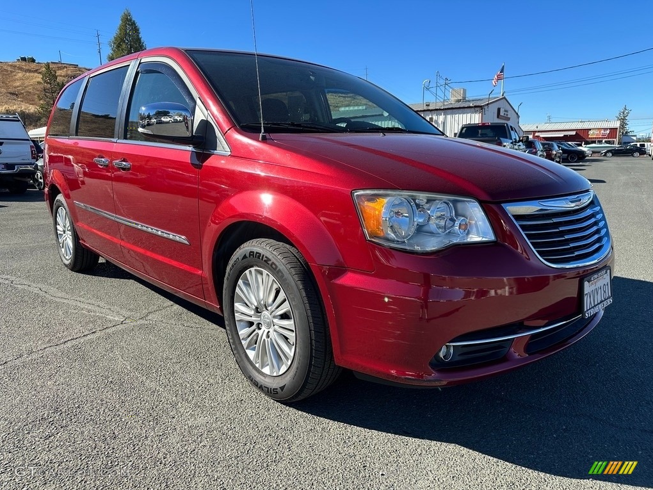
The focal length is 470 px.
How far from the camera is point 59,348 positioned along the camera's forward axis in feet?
9.89

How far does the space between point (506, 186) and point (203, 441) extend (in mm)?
1748

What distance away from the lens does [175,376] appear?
8.76 ft

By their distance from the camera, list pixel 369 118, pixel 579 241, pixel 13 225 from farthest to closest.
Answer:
pixel 13 225, pixel 369 118, pixel 579 241

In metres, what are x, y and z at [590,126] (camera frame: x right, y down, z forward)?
(44.01, -19.74, 78.89)

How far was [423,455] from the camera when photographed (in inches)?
79.2

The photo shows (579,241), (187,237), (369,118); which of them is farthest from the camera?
(369,118)

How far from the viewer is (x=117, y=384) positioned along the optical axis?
257cm

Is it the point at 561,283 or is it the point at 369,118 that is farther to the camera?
the point at 369,118

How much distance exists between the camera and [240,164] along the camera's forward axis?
2392 millimetres

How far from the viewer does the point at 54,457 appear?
1983 millimetres

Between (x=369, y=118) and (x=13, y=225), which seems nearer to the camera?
(x=369, y=118)

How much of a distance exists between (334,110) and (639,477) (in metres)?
2.57

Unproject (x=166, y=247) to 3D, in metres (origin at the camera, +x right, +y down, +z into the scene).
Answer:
(-1.01, 0.02, 2.99)

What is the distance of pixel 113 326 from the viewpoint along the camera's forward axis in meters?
3.36

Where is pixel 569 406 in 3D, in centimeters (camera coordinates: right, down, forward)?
(120, 80, 234)

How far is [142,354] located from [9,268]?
3.00 metres

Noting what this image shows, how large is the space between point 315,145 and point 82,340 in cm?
208

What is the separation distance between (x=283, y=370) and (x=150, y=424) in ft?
2.18

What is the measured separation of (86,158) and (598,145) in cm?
6700

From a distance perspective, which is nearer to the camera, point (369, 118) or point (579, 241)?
point (579, 241)

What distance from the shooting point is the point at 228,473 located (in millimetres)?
1896

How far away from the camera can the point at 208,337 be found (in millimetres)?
3159
